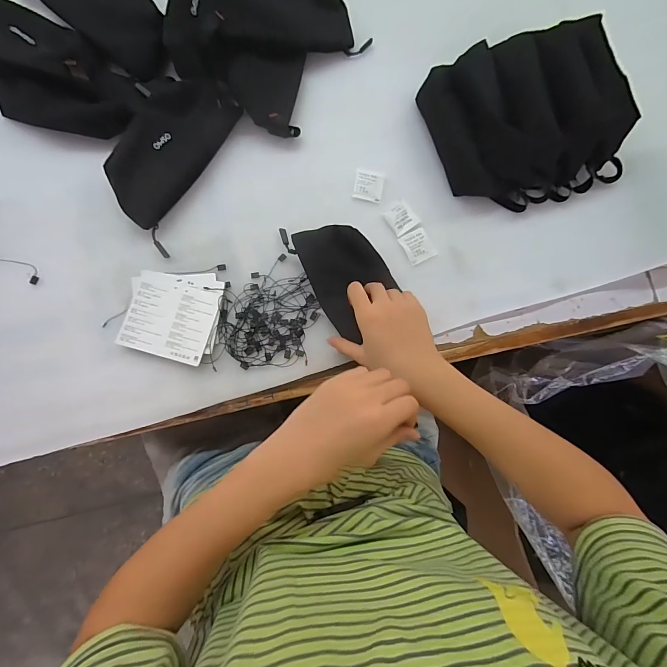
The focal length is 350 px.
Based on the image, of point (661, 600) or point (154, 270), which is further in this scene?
point (154, 270)

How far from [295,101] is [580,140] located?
0.37 m

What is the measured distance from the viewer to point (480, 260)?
479mm

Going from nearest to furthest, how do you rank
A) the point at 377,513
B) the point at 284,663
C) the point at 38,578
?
1. the point at 284,663
2. the point at 377,513
3. the point at 38,578

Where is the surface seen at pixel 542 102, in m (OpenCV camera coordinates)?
(0.256, -0.283, 0.432)

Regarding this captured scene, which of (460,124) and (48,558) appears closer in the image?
(460,124)

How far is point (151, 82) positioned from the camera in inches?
17.75

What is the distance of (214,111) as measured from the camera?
0.45 metres

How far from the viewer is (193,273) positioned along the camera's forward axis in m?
0.44

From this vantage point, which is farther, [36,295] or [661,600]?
[36,295]

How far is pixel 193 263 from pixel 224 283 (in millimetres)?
47

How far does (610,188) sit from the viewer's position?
49.1cm

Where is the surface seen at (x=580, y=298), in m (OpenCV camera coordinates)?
(0.342, -0.048, 0.488)

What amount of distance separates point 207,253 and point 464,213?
347 mm

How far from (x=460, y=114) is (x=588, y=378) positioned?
1.566ft

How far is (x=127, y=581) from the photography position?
0.885ft

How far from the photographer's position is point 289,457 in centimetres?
27.0

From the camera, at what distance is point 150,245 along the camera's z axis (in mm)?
437

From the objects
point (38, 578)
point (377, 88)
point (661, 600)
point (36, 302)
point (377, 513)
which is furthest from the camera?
point (38, 578)

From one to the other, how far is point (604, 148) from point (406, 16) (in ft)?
1.12

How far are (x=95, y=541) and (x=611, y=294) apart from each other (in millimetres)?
1530

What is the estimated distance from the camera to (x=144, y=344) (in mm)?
417

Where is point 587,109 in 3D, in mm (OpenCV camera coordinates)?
(312, -274, 432)
